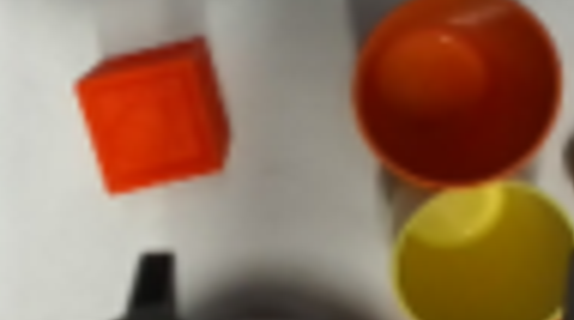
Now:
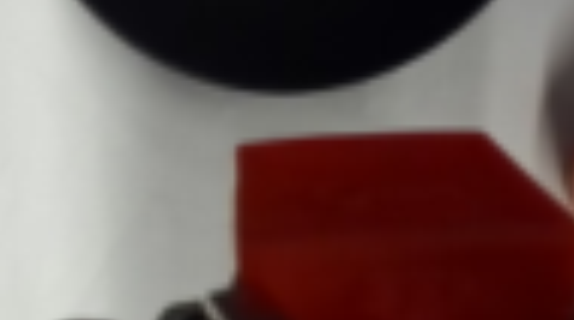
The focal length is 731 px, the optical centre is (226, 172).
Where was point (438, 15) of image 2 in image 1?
out of view
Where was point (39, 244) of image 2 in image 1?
out of view
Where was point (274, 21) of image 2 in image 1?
out of view
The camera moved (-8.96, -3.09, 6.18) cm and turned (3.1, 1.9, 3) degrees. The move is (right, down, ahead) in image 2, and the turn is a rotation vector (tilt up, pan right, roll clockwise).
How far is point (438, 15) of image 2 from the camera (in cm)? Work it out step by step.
In image 1: out of view, so can't triangulate
Depth: about 24.8 cm
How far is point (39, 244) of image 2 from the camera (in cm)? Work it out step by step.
In image 1: out of view, so can't triangulate
Depth: about 33.1 cm
